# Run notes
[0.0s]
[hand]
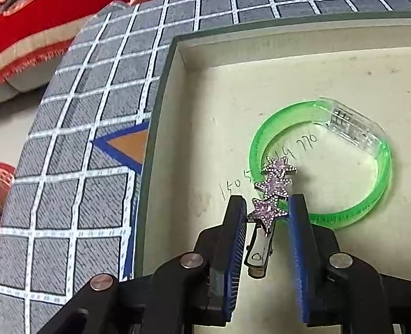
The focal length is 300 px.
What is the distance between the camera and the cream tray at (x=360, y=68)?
Approximately 18.5 cm
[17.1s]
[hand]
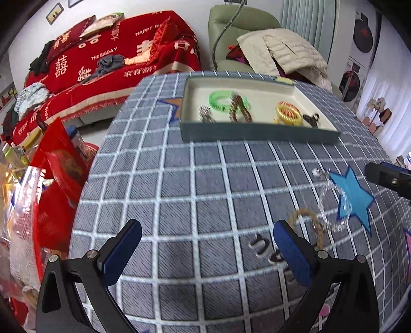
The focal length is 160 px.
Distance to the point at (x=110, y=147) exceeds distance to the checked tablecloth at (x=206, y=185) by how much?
Approximately 3.8 cm
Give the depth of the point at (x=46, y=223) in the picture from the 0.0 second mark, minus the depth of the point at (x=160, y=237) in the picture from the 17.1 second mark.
4.0 cm
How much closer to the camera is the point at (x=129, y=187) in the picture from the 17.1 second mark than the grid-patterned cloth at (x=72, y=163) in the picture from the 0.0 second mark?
2.9 cm
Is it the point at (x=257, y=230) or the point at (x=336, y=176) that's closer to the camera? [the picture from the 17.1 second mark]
The point at (x=257, y=230)
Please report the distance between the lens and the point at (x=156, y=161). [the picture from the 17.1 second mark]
Approximately 20.3 cm
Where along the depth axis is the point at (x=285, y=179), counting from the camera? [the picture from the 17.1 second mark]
Approximately 18.7 cm
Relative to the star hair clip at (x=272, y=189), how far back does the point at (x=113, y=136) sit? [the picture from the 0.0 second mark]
Approximately 7.2 cm
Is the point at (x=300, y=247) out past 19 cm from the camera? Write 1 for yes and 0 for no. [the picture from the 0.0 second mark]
0
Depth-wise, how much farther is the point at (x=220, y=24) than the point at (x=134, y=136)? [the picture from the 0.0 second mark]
Approximately 5.6 cm
